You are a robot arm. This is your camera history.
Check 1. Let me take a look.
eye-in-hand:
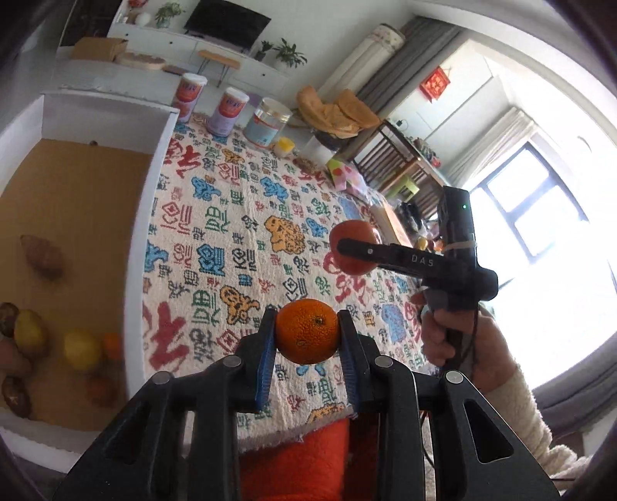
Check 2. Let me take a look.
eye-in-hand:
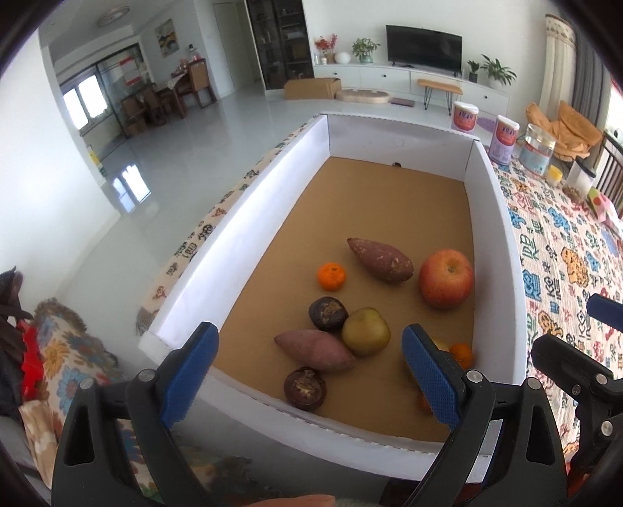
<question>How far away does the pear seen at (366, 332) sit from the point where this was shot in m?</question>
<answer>The camera sees the pear seen at (366, 332) at a depth of 0.21 meters.</answer>
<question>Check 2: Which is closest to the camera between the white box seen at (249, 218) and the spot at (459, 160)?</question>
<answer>From the camera's viewpoint, the closer of the white box seen at (249, 218) and the spot at (459, 160) is the white box seen at (249, 218).</answer>
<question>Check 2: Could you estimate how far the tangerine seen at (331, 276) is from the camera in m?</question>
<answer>The tangerine seen at (331, 276) appears at a camera distance of 0.28 meters.</answer>
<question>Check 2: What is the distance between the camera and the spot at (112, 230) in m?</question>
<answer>The estimated depth of the spot at (112, 230) from the camera is 1.47 meters.</answer>
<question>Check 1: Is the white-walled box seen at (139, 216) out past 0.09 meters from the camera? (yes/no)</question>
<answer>yes</answer>
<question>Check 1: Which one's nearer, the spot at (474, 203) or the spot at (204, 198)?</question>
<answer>Of the spot at (474, 203) and the spot at (204, 198), the one in front from the camera's view is the spot at (204, 198).</answer>
